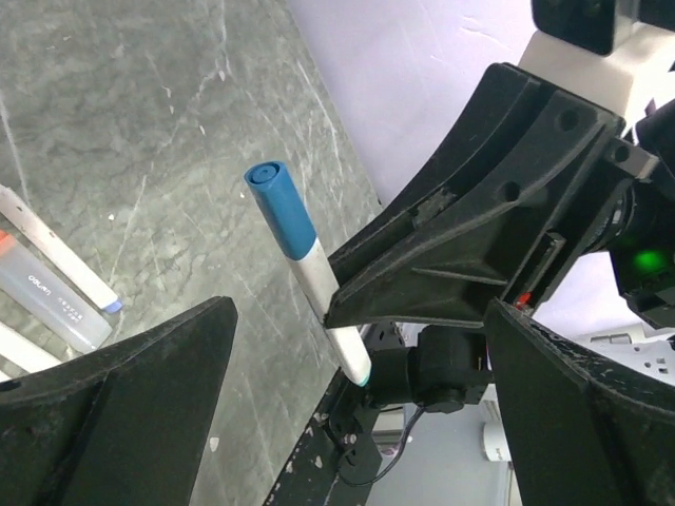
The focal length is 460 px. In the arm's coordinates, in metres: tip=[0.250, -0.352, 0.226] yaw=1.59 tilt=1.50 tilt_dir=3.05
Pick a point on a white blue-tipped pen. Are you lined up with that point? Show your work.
White blue-tipped pen: pixel (268, 178)
Where the gripper would land if lowered vertically: (32, 393)
Offset right in the picture ≈ -0.049 m (measured parallel to the ground, though from here the point appears right of the landing spot)
Offset up in the picture ≈ 0.018 m
Picture right, in the arm's axes = (cos(yaw), sin(yaw)) = (cos(1.59), sin(1.59)) = (-0.019, 1.000)
Picture up, in the arm's axes = (-sin(yaw), cos(yaw)) = (-1.000, -0.019)
Move = offset right × picture right + offset up × picture up = -0.049 × (-0.019, 1.000) + 0.018 × (-1.000, -0.019) = (-0.017, -0.049) m
Target = tip + move = (0.250, -0.352) + (-0.017, -0.049) = (0.233, -0.401) m
Length of the move = √((-0.017)² + (-0.049)²) = 0.052 m
Lined up (within 0.02 m)? 0.052 ≥ 0.02, so no
